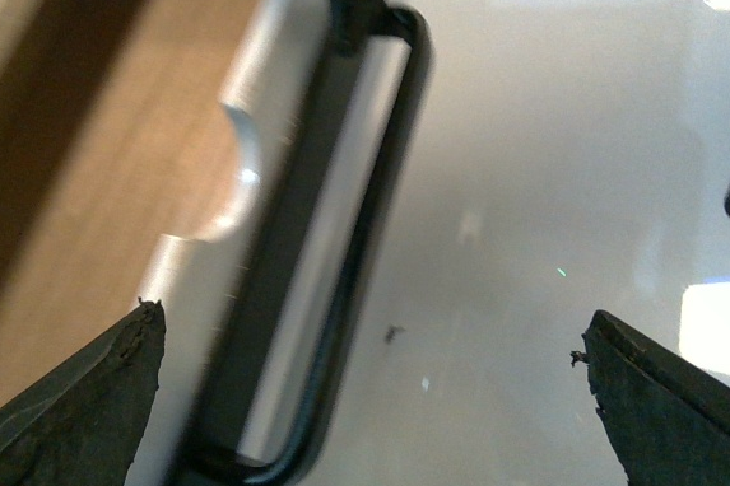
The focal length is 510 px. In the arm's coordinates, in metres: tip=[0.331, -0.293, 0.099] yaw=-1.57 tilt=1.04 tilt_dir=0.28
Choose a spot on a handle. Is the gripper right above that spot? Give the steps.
Handle: pixel (359, 274)
Where the gripper would land: (495, 414)
Gap right in the image: about -0.012 m
Gap up in the image: about 0.022 m
Image right, in the arm's axes = (cos(yaw), sin(yaw)) = (cos(-1.57), sin(-1.57)) = (0.001, -1.000)
Image up, in the arm's axes = (-sin(yaw), cos(yaw)) = (1.000, 0.001)
Move = gap right * image right + gap up * image up = -0.012 * (0.001, -1.000) + 0.022 * (1.000, 0.001) = (0.022, 0.012) m
New position = tip + move = (0.331, -0.293) + (0.022, 0.012) = (0.353, -0.281) m
Distance to move = sqrt(0.022^2 + 0.012^2) = 0.025 m
Lined up (within 0.02 m)? 0.025 >= 0.02, so no
